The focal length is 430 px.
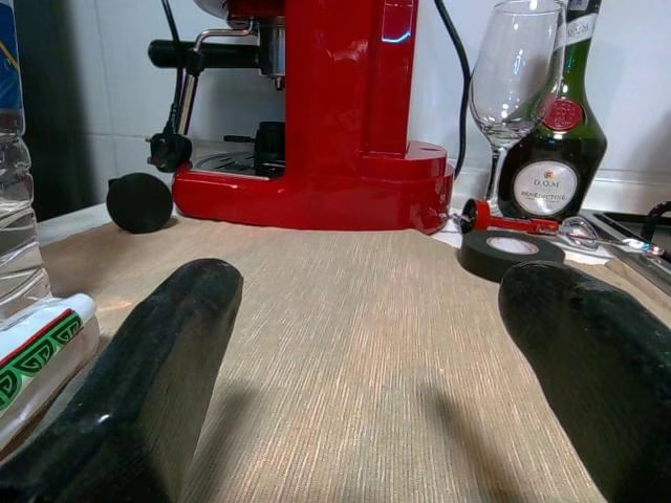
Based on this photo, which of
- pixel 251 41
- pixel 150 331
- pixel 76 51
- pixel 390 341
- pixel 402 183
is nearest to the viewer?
pixel 150 331

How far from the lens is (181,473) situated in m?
0.072

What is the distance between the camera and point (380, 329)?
8.20 inches

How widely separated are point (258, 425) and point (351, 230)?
22.2cm

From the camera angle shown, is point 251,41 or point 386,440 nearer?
point 386,440

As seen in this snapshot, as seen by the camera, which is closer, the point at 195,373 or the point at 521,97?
the point at 195,373

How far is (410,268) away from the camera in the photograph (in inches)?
11.17

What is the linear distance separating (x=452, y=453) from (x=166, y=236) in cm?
26.8

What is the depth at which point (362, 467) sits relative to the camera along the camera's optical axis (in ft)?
0.433

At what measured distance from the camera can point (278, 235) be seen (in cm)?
33.9

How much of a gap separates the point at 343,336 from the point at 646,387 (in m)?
0.148

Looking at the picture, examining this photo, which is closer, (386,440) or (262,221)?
(386,440)

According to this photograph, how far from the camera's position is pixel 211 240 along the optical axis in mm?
322

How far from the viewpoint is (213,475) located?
127mm

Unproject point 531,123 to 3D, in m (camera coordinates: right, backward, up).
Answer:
(0.177, -0.374, 0.111)

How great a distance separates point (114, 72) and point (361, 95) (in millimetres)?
450

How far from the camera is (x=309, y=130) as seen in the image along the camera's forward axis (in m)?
0.338

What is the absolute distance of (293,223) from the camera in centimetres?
35.5

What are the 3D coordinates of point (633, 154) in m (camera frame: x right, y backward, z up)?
(0.337, -0.466, 0.103)

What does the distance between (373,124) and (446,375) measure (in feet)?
0.756

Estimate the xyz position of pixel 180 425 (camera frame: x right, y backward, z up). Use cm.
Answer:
(-2.6, -6.9, -3.0)

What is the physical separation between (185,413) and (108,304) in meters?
0.173

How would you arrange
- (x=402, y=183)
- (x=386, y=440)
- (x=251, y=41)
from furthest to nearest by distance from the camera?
(x=251, y=41), (x=402, y=183), (x=386, y=440)
